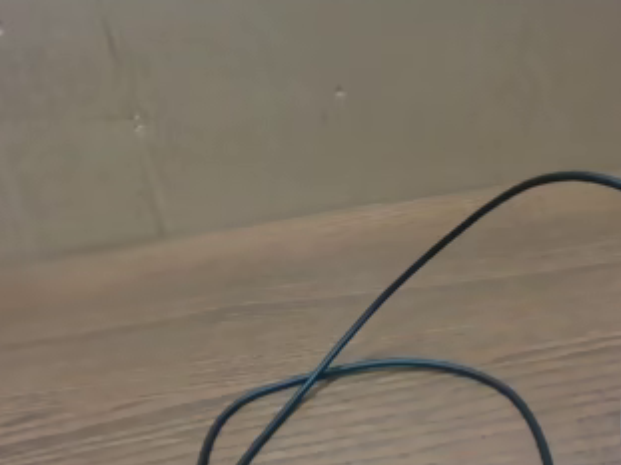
Check which of pixel (x=446, y=412) and pixel (x=536, y=292) is farther from the camera. Reply in plain English. Of the pair pixel (x=446, y=412) and pixel (x=536, y=292), the one farther out is pixel (x=536, y=292).
How far is pixel (x=464, y=380) from pixel (x=462, y=90)? Roughly is fine. Reply in plain English. A straight line from pixel (x=464, y=380) to pixel (x=462, y=90) would be 300 millimetres long.
i need the depth for pixel (x=464, y=380)
Roughly is fine. Reply in plain English. Pixel (x=464, y=380) has a depth from the camera of 385 millimetres.
Judging from the image, how far is pixel (x=536, y=292) from pixel (x=446, y=412)? Roughly is fine. Reply in plain English. The distance separating pixel (x=536, y=292) and pixel (x=446, y=412) is roughly 134 millimetres.
Can you tell me whether pixel (x=160, y=106) or pixel (x=524, y=426) is closer to the camera? Reply in plain English. From the camera's viewpoint, the closer of pixel (x=160, y=106) and pixel (x=524, y=426) is pixel (x=524, y=426).
